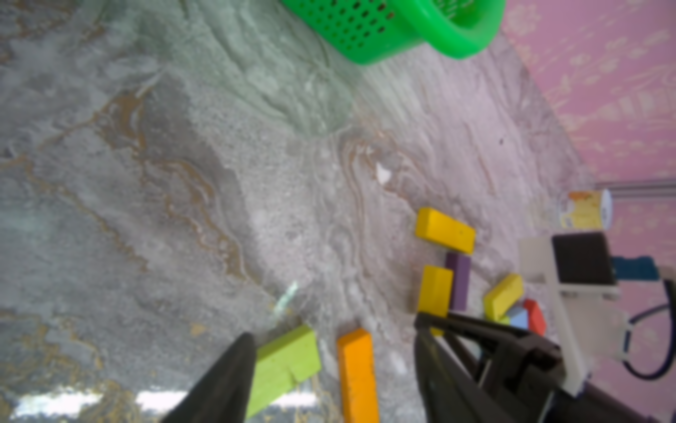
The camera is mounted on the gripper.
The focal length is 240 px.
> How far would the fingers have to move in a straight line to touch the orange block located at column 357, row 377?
The fingertips are 128 millimeters from the orange block located at column 357, row 377.
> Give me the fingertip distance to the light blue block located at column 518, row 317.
Close to 384 millimeters.
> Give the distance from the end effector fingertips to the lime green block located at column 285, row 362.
Approximately 89 millimeters.
